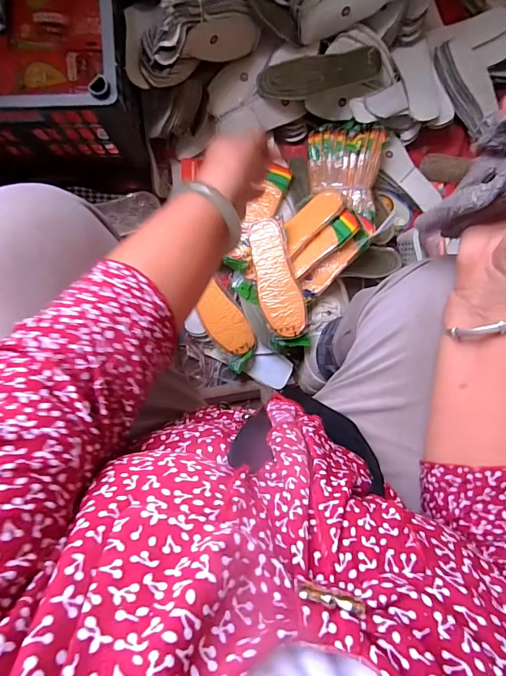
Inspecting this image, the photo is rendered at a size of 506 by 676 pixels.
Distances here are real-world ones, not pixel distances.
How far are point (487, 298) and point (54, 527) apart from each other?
0.993ft

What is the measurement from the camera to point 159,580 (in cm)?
16.1

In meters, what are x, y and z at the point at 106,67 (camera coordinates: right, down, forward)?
(-0.185, -0.342, 0.495)

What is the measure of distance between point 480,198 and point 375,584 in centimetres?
25.1

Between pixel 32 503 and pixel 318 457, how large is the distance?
0.167m

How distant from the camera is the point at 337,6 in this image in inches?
26.28

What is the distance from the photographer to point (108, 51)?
49.4cm

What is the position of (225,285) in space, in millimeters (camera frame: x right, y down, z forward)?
(-53, -100, 738)

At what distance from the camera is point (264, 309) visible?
0.688 meters

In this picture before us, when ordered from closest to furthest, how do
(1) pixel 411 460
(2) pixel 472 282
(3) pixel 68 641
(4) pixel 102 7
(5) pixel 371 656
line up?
(3) pixel 68 641
(5) pixel 371 656
(2) pixel 472 282
(1) pixel 411 460
(4) pixel 102 7

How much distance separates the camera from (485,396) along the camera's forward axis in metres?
0.283

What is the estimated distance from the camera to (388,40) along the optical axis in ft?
2.444

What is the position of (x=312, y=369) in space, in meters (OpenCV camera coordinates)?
(0.108, 0.057, 0.707)

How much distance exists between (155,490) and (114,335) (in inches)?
4.14

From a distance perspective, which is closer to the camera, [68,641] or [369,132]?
[68,641]

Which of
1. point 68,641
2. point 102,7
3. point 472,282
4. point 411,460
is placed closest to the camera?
point 68,641

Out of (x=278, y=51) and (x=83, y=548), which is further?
(x=278, y=51)

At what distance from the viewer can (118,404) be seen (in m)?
0.260

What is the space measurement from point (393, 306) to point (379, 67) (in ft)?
1.881

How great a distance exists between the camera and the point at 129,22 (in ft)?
1.992

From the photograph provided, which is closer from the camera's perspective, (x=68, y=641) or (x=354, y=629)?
(x=68, y=641)

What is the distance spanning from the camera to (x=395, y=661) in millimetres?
159

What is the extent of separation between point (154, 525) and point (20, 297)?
22.1 centimetres
